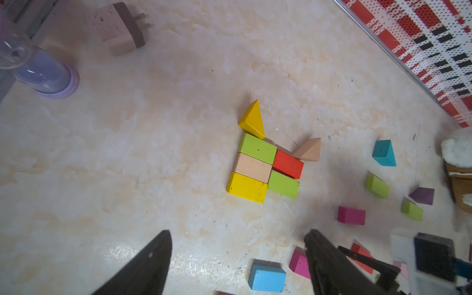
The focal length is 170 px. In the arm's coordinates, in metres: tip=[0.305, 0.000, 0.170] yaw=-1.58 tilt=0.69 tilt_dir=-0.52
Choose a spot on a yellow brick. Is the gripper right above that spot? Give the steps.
Yellow brick: at (246, 187)
Going straight down, the gripper lands at: (198, 195)
Offset right in the picture ≈ 0.071 m
Offset up in the picture ≈ 0.009 m
Picture right, in the arm's axes = (cos(yaw), sin(yaw)) = (cos(-1.58), sin(-1.58)) = (-0.009, -1.000)
Picture up, in the arm's axes = (-sin(yaw), cos(yaw)) = (1.000, -0.009)
Move = offset right * picture right + offset up * picture up = 0.071 * (-0.009, -1.000) + 0.009 * (1.000, -0.009) = (0.008, -0.071) m
New position = tip + move = (0.305, 0.000) + (0.008, -0.071) = (0.313, -0.071) m
Length of the move = sqrt(0.008^2 + (-0.071)^2) = 0.071 m
Lined up (within 0.02 m)? 0.071 >= 0.02, so no
